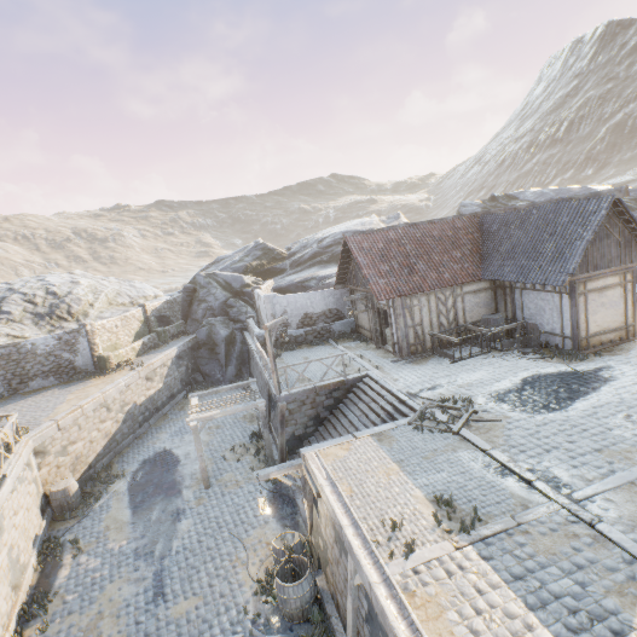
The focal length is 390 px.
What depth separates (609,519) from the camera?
776cm

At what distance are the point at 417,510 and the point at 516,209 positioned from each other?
606 inches

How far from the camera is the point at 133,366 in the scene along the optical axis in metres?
24.0

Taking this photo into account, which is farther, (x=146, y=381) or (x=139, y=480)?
(x=146, y=381)

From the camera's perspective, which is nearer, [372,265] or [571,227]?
[571,227]

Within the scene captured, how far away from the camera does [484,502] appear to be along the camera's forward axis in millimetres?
8688

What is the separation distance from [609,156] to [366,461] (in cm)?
9614

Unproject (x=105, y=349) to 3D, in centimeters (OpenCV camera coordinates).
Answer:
(-1375, 199, 2468)

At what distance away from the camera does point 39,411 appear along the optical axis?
60.8 feet

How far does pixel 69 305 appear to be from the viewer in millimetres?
29878

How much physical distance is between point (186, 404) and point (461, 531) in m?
21.1

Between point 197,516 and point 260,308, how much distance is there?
47.2 ft

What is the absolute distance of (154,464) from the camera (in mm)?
18681

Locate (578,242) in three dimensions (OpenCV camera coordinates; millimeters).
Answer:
(9676, -2874, 14602)

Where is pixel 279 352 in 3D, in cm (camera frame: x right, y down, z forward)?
(-224, 189, 2223)

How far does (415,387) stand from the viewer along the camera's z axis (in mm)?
14863

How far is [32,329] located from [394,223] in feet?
104

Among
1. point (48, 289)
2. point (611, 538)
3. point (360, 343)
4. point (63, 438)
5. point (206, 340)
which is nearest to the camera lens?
point (611, 538)

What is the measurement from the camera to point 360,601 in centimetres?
830

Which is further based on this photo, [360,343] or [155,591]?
[360,343]

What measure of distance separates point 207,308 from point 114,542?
61.0 ft

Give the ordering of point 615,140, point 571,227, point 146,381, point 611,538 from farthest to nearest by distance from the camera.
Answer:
point 615,140, point 146,381, point 571,227, point 611,538

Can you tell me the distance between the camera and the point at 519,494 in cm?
875
